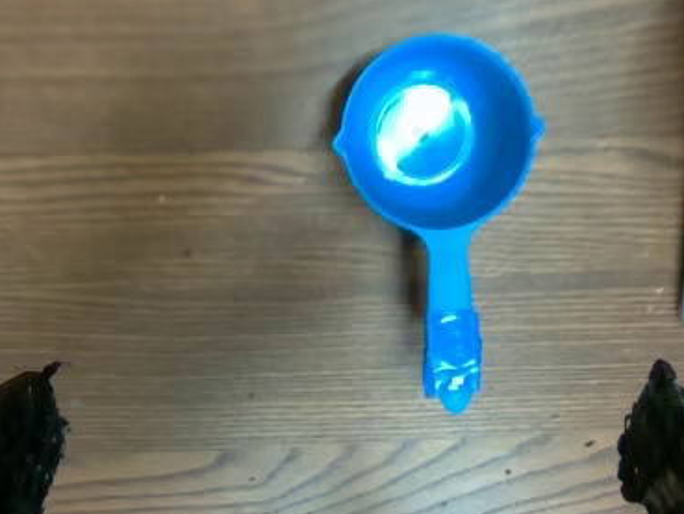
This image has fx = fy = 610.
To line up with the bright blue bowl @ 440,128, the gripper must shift right.
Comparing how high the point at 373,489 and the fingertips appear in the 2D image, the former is lower.
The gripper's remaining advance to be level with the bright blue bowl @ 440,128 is 22.1cm.
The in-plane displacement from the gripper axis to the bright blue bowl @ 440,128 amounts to 4.4cm right and 3.4cm down.
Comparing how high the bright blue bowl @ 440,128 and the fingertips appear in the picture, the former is higher.
